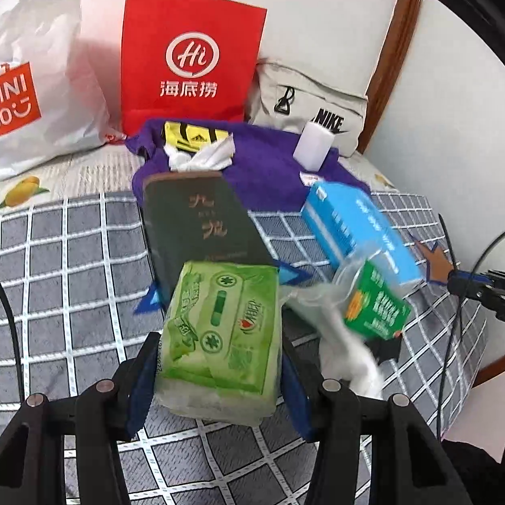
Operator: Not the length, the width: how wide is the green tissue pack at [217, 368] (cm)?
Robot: 5.1 centimeters
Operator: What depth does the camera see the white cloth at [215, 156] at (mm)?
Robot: 297 millimeters
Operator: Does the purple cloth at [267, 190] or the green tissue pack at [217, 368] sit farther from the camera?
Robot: the purple cloth
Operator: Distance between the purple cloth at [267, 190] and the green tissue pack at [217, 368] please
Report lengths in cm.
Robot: 23.4 centimeters
